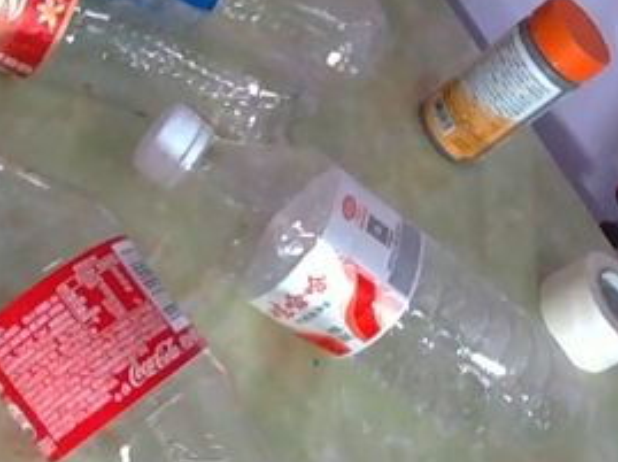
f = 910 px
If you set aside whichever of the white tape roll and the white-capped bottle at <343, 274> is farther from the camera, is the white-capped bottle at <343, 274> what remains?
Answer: yes
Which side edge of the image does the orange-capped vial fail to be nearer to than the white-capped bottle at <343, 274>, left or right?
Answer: left
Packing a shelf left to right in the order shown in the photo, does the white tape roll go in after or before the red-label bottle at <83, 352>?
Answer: after
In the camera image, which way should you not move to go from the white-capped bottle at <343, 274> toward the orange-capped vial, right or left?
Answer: left
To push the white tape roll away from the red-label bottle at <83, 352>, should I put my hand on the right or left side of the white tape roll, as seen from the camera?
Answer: left
